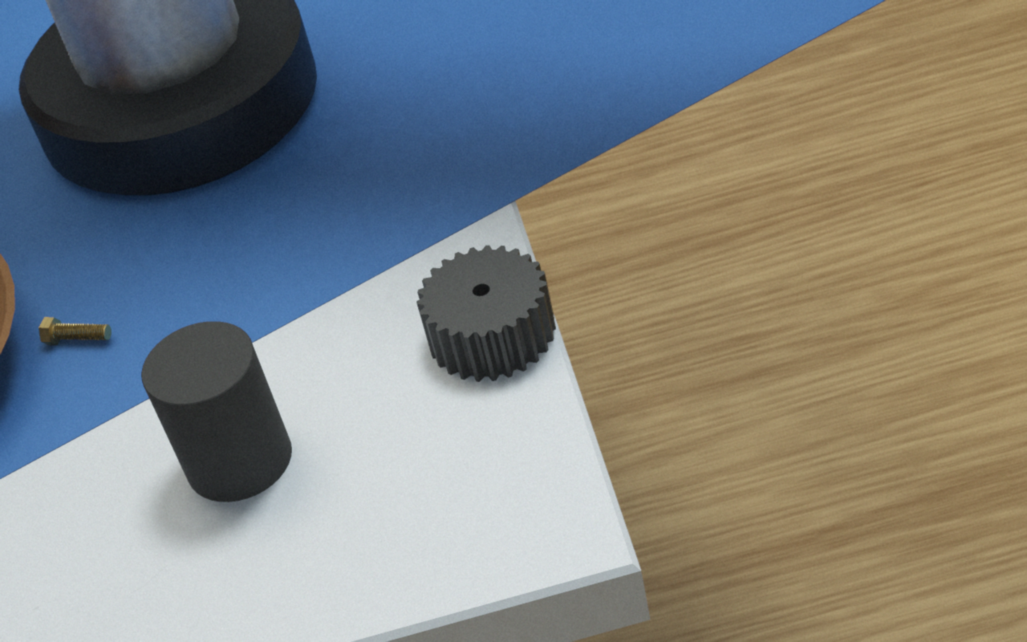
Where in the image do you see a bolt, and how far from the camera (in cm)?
(71, 331), 61.7 cm

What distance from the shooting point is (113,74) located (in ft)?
2.179

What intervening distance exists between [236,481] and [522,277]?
11.8 cm

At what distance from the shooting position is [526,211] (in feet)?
5.373

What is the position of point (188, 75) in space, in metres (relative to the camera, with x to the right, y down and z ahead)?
(-0.129, -0.098, 0.669)

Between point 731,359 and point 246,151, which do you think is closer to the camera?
point 246,151

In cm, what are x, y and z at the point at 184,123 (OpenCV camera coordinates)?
(-12.7, -7.7, 65.4)

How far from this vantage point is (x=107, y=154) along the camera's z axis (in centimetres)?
66.1

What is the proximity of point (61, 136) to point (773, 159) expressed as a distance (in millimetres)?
1062

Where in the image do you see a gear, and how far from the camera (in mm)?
(486, 313), 567 mm

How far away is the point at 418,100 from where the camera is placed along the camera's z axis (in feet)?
2.277

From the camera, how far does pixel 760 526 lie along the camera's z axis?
132.3 cm

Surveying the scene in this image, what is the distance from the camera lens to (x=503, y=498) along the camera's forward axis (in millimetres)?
537

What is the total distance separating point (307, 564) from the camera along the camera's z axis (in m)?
0.531

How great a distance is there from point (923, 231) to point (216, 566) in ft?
3.628

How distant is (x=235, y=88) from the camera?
2.166 feet

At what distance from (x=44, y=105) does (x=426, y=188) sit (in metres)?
0.159

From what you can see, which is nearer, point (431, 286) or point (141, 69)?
point (431, 286)

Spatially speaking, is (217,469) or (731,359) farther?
(731,359)
